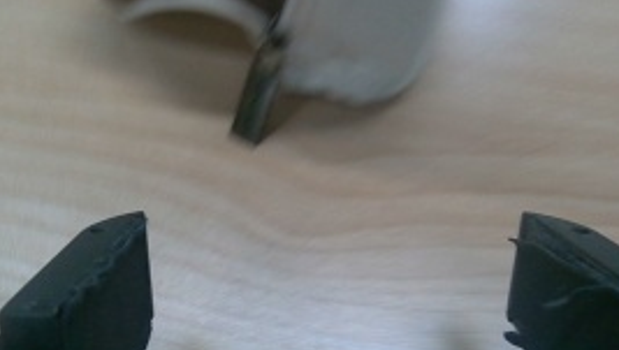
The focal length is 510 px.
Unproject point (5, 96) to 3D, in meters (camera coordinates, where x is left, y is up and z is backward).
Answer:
(0.100, 0.026, -0.162)

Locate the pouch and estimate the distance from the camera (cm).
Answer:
[353,5], 13.0 cm

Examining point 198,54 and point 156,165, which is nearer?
point 156,165

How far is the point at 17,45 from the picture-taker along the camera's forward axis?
0.18 meters

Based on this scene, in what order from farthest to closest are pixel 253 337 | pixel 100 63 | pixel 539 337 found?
pixel 100 63 > pixel 253 337 > pixel 539 337

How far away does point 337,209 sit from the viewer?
0.453ft

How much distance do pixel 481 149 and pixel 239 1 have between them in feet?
0.26

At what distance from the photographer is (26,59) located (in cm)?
17.2

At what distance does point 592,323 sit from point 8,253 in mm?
134

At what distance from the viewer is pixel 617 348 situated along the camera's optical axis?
0.07m

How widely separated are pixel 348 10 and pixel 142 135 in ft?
0.23

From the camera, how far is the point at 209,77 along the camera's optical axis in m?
0.17

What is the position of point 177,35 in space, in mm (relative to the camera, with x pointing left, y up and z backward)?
(46, 49, -178)

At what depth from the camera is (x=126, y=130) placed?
0.15m

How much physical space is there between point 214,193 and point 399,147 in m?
0.06

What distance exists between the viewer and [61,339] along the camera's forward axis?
60 mm

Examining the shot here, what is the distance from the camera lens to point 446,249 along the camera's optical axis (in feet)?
0.43
